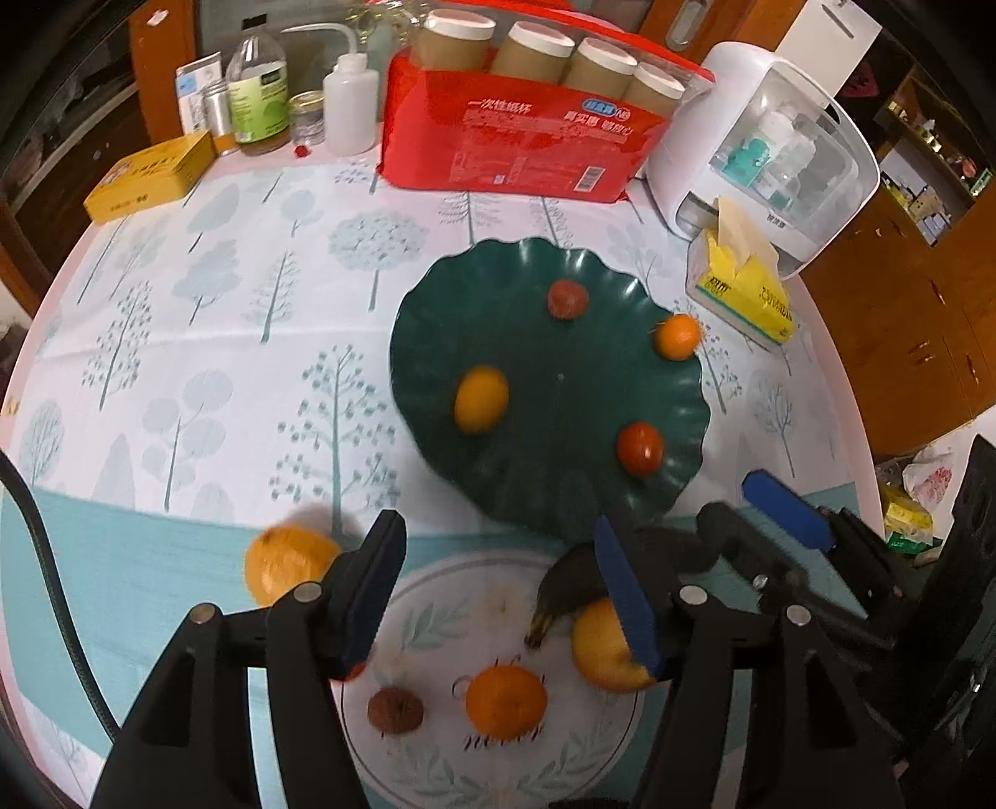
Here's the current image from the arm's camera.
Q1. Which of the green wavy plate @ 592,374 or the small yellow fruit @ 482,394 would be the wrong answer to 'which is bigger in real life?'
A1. The small yellow fruit

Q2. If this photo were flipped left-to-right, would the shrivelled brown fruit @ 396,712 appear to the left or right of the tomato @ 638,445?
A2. Right

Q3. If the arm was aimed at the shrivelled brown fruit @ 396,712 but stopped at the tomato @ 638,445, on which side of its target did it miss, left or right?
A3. Right

